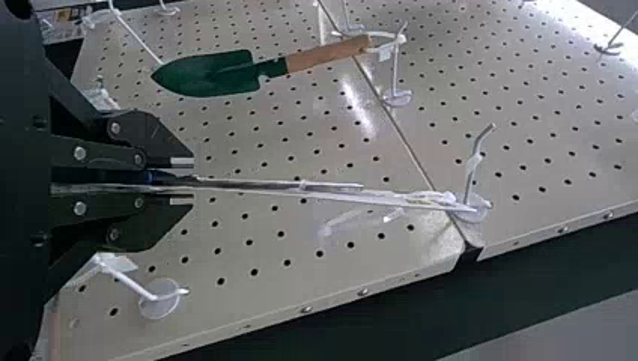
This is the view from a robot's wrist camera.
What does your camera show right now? A black gripper reaches in from the left over a pale pegboard with several white hooks, where a green-bladed trowel with a wooden handle hangs and a long, thin silvery item extends from between the gripper's jaws.
what is distance of the spot at pixel (169, 66) to the camera Approximately 30.7 centimeters.
Depth-wise, the spot at pixel (619, 244) or the hook at (473, 169): which comes first? The hook at (473, 169) is nearer.
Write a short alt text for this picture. A robot gripper in front of a pegboard with hooks and a garden trowel.
Give me the range from the camera to the spot at pixel (417, 130). 37.4 centimeters.
How far is the spot at pixel (405, 98) from where the picture was taken? Close to 40.4 centimeters.
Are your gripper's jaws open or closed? They are closed, or very nearly so, around a thin item.
